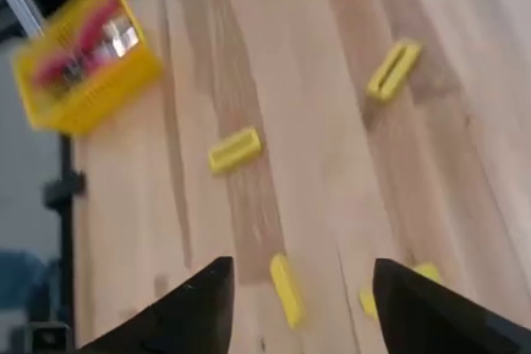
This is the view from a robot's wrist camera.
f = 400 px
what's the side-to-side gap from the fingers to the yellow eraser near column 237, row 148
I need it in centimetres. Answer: Left by 3.8cm
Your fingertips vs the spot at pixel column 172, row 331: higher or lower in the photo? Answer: Higher
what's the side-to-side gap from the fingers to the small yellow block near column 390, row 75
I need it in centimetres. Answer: Right by 9.3cm
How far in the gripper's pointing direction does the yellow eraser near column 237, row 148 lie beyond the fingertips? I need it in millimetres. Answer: Roughly 269mm
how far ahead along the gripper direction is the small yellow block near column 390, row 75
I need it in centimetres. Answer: Roughly 25.5cm
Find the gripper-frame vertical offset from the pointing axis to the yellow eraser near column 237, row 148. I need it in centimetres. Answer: Down by 2.4cm
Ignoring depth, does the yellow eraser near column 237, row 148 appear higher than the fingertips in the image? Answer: Yes
